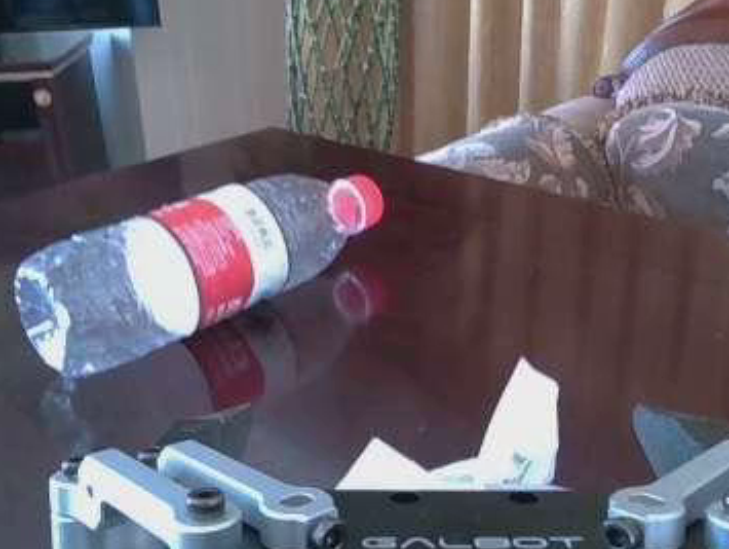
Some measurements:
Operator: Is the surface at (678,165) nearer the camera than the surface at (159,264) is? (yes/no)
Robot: no
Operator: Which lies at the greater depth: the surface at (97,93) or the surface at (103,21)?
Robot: the surface at (97,93)
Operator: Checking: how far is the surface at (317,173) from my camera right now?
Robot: 64 centimeters
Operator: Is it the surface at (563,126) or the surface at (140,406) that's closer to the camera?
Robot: the surface at (140,406)
